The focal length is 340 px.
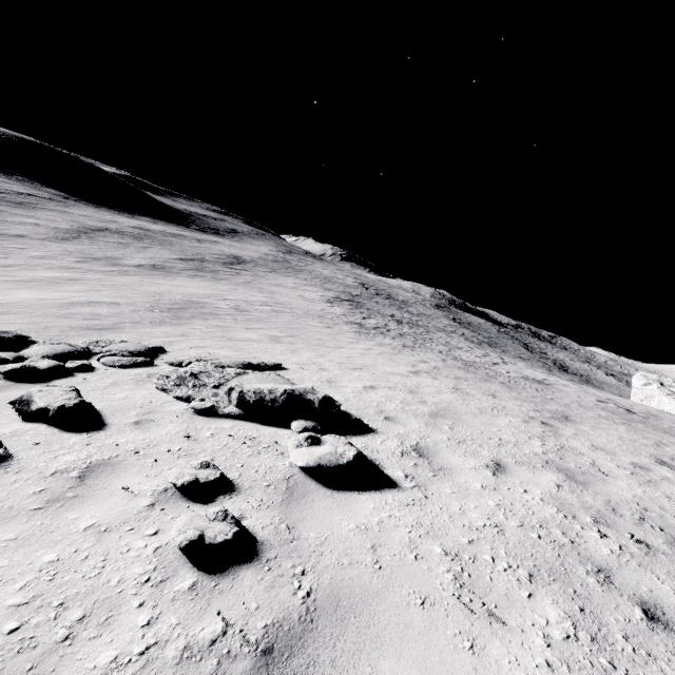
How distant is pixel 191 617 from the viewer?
7.17 ft

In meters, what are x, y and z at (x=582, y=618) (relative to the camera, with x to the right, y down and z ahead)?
(1.82, 2.09, 2.51)

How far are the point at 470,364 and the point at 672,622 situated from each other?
16.8 m

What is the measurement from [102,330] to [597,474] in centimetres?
1428

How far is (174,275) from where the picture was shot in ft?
105

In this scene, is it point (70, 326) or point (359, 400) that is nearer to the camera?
point (359, 400)

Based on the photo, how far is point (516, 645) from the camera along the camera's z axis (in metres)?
2.24

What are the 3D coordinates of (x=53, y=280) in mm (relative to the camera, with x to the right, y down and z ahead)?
(-18357, -3712, 21797)

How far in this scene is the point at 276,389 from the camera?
5668 mm

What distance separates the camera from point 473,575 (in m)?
2.80

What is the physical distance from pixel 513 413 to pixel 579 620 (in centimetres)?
637

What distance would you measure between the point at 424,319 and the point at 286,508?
5438 cm

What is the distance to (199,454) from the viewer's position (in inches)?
170

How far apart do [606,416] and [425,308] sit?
63.0 metres

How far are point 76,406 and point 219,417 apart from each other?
1.96 m

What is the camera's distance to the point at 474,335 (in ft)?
185

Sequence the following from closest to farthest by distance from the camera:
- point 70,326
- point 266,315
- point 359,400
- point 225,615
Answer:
point 225,615 → point 359,400 → point 70,326 → point 266,315

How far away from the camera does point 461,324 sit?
67375 millimetres

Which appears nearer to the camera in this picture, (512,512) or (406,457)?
(512,512)

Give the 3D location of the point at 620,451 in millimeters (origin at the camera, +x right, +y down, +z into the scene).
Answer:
(5572, 2252, 6641)

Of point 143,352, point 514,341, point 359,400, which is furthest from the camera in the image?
point 514,341

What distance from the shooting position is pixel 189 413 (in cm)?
560
